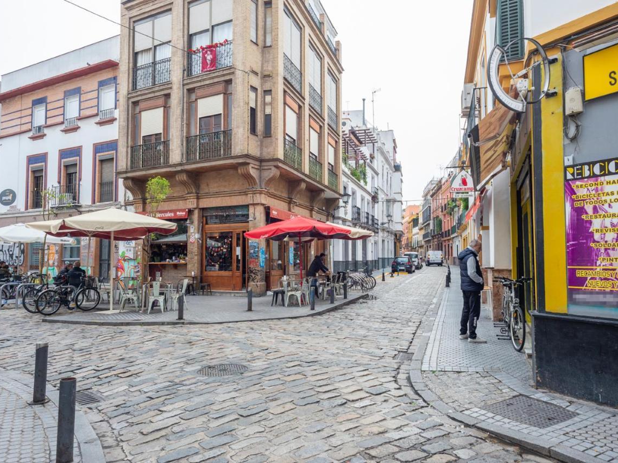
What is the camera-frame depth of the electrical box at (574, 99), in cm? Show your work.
Edge pixels: (574, 86), (574, 115)
Actual span parallel to the image plane ~ 31.8 cm
Span in pixels = 115 - 86 = 29 px
Focal length ~ 420 px
Distance from the camera = focal length * actual span / span in pixels = 420 * 31.8 / 29 = 460.6 cm
